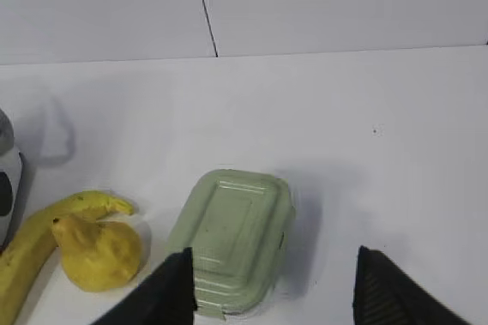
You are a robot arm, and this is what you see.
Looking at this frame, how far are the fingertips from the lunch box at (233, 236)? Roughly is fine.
261 millimeters
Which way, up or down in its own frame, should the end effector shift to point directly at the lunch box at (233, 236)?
down
